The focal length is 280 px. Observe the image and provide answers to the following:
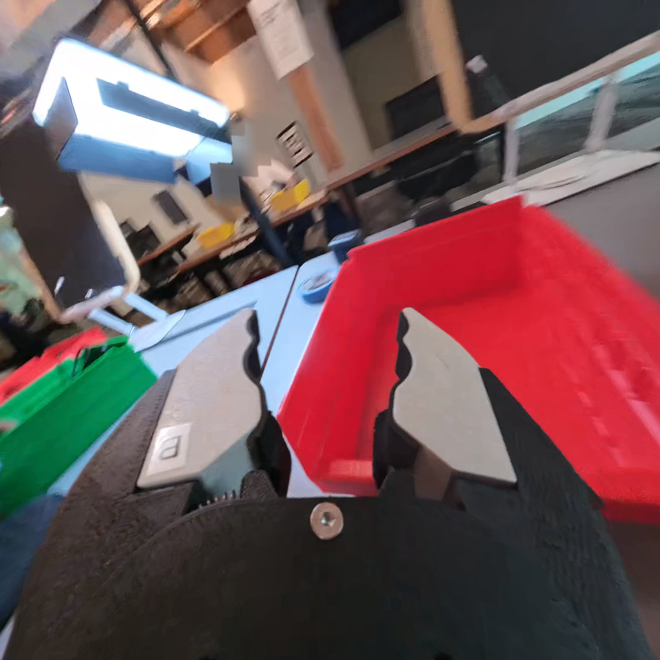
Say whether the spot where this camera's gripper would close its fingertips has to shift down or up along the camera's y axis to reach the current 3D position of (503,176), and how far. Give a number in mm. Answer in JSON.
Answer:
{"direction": "up", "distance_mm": 1039}

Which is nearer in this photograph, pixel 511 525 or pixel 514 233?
pixel 511 525

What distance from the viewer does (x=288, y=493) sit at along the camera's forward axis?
0.254m

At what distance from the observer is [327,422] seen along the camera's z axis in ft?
0.764

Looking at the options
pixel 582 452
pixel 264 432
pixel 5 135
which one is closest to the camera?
pixel 264 432

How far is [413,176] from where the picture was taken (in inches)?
75.96

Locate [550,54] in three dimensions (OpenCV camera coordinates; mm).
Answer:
(327, -408, 411)

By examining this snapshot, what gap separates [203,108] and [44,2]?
3.286m

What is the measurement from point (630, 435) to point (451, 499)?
0.627ft

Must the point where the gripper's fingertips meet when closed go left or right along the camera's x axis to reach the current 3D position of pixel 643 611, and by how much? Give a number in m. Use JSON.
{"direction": "right", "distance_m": 0.150}

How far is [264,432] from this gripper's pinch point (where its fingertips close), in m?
0.082

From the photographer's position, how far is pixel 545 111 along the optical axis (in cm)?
370.6

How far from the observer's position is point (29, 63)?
2559mm

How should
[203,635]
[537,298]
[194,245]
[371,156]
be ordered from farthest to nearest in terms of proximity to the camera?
[194,245] → [371,156] → [537,298] → [203,635]

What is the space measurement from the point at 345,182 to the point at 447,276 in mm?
1476

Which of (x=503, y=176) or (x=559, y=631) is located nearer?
(x=559, y=631)

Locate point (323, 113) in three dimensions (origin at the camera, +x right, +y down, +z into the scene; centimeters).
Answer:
(-5.0, -178.4, 228.7)

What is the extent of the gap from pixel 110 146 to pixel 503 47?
0.752 metres

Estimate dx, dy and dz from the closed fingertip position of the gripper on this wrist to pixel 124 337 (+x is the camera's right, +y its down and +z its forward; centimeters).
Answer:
(-41.0, 2.4, 41.1)

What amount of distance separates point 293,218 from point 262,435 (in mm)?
1893

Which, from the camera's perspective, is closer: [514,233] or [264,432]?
[264,432]

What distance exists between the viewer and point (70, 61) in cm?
39.8

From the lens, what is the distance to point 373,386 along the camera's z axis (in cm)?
31.3

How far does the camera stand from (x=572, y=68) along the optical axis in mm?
411

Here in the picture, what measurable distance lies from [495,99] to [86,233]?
91.4cm

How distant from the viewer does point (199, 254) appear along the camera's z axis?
1.988m

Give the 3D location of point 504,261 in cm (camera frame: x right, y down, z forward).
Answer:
(21.1, -8.3, 33.5)
